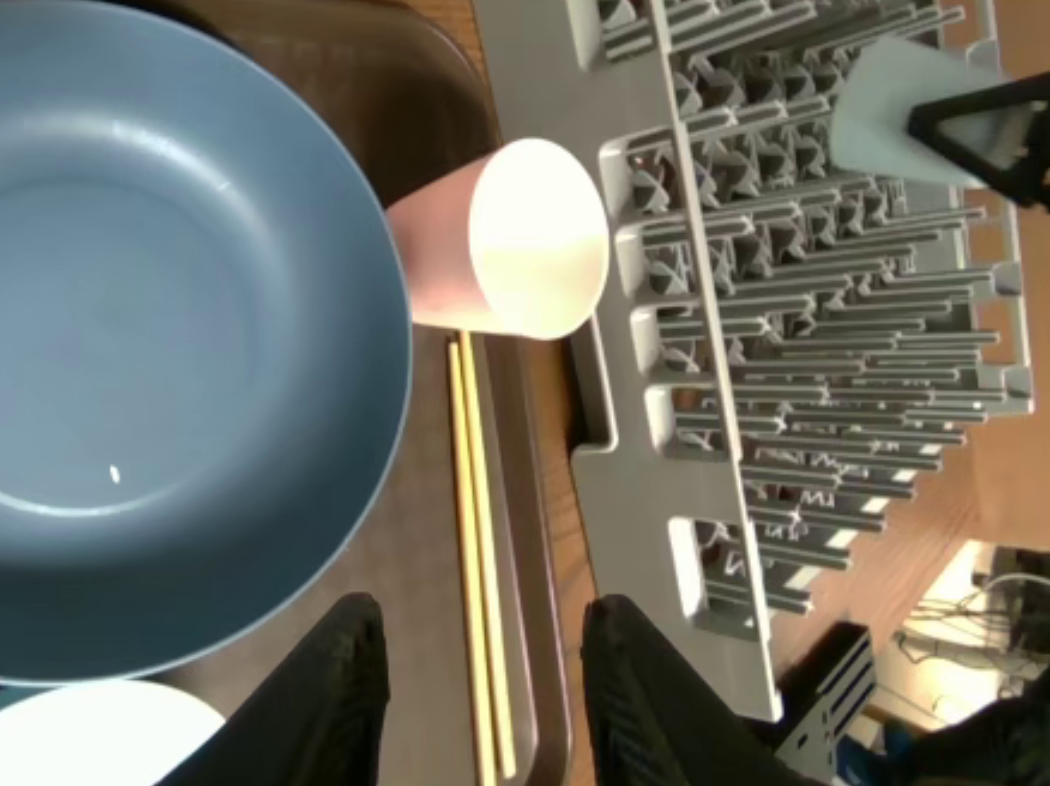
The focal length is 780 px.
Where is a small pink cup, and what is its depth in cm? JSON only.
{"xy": [502, 226], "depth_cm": 31.7}
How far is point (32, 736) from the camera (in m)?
0.215
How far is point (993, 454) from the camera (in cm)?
86.9
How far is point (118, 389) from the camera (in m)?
0.272
